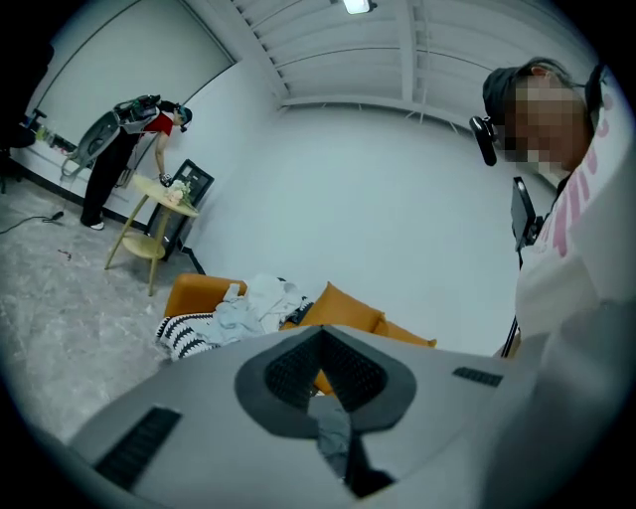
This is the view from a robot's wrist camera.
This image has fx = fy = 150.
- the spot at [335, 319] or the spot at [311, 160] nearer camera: the spot at [335, 319]
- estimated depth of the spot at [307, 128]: 53.1 inches
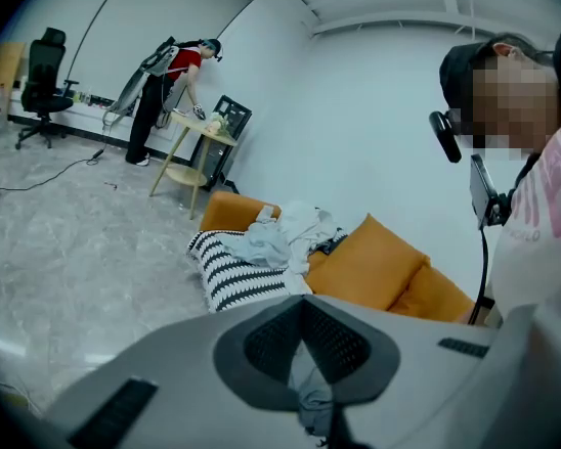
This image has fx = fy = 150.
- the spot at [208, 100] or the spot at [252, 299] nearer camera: the spot at [252, 299]
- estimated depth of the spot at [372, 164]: 27.7 inches
